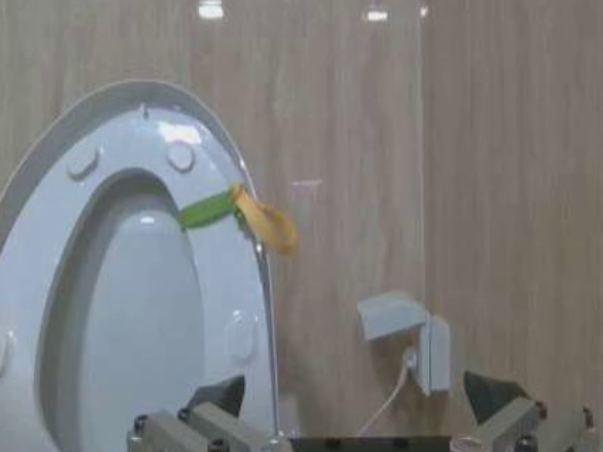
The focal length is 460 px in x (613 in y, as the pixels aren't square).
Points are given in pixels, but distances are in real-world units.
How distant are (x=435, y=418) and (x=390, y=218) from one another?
0.305 m

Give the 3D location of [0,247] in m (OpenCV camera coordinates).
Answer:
(-0.388, 0.022, 0.614)

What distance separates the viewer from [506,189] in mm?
536

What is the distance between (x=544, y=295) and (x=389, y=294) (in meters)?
0.441

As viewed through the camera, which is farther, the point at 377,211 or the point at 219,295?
the point at 377,211

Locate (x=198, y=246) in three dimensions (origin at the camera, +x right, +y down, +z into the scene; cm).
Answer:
(-13.2, 2.0, 59.9)

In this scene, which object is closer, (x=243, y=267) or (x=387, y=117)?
(x=243, y=267)

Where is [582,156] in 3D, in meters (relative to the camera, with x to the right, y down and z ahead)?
(0.253, -0.048, 0.387)

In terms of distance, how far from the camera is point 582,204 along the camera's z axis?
386 millimetres

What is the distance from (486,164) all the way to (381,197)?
1.075ft

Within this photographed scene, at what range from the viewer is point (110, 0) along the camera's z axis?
904mm

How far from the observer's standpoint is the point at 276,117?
91.7cm

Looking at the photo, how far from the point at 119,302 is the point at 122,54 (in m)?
0.433

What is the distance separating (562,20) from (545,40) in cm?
2.8

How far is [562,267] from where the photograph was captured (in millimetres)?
417

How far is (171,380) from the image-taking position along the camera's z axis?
623 millimetres

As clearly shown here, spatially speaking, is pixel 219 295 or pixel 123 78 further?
pixel 123 78

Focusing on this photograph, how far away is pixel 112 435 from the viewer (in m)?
0.608

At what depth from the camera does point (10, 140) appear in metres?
0.893

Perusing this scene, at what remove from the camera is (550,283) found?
1.439 ft

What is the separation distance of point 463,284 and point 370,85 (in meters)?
0.384
